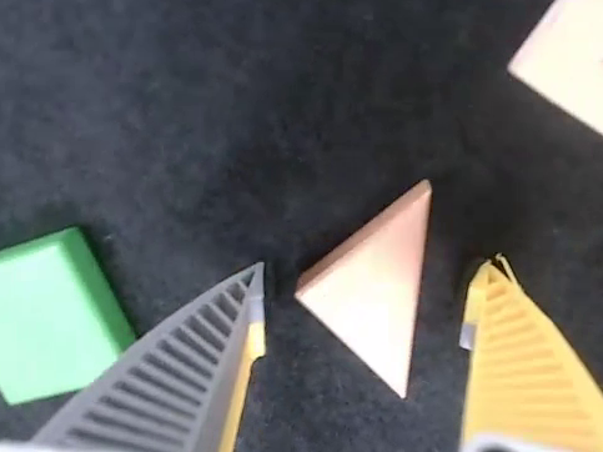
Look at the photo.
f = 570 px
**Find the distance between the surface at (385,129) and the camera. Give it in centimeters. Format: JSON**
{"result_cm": 10}

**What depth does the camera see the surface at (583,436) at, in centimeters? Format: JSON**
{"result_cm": 8}

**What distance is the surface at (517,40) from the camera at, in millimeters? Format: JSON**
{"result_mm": 95}

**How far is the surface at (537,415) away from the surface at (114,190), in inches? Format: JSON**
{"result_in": 3}

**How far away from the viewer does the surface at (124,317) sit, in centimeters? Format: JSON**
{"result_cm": 13}

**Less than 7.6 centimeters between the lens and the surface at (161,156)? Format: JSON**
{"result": false}

